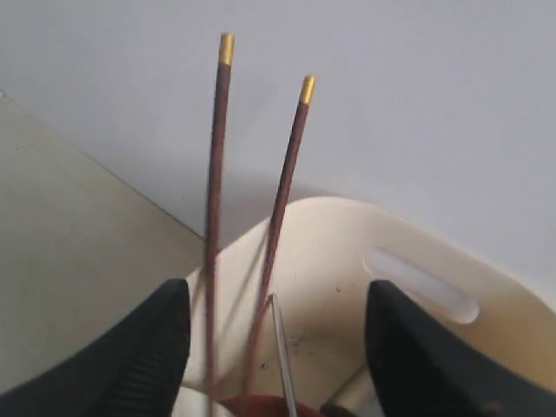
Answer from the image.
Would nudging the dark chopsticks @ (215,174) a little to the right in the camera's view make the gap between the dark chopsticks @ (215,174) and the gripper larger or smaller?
smaller
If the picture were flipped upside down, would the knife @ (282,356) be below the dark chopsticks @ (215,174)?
no
